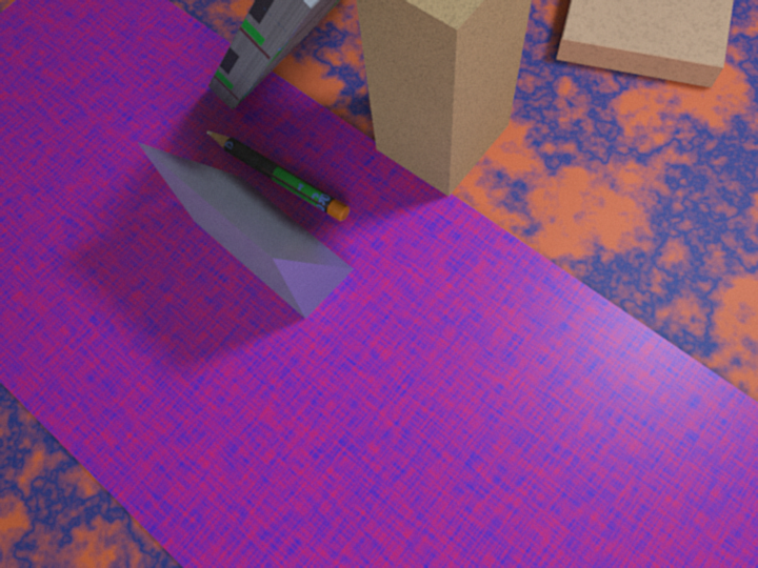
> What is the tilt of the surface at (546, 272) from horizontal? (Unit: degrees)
about 0 deg
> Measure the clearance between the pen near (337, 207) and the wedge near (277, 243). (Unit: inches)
about 0.3 inches
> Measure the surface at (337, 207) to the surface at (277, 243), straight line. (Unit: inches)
about 3.1 inches
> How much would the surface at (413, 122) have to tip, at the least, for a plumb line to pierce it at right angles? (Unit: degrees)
about 90 deg
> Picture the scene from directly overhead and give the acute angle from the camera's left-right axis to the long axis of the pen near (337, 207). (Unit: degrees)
about 35 deg
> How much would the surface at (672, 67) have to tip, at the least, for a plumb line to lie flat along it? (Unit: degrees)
about 0 deg
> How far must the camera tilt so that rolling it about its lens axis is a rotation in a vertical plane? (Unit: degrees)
about 69 deg
